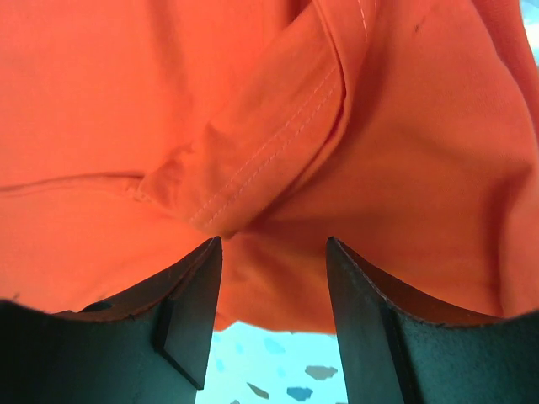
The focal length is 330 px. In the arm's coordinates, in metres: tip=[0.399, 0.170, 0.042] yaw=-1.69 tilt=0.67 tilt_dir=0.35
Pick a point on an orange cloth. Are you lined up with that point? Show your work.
Orange cloth: pixel (278, 126)
Going straight down, the gripper lands at: (284, 234)
Gap right in the picture ≈ 0.001 m
Gap up in the picture ≈ 0.052 m
Picture right, in the arm's axes = (cos(yaw), sin(yaw)) = (cos(-1.69), sin(-1.69)) = (-0.119, -0.993)
Picture up, in the arm's axes = (-sin(yaw), cos(yaw)) = (0.993, -0.119)
Move = gap right · picture right + gap up · picture up = 0.001 · (-0.119, -0.993) + 0.052 · (0.993, -0.119) = (0.052, -0.007) m
New position = tip + move = (0.399, 0.170) + (0.052, -0.007) = (0.451, 0.163) m
Length of the move = √(0.052² + (-0.007)²) = 0.052 m
Lined up (within 0.02 m)? 0.052 ≥ 0.02, so no
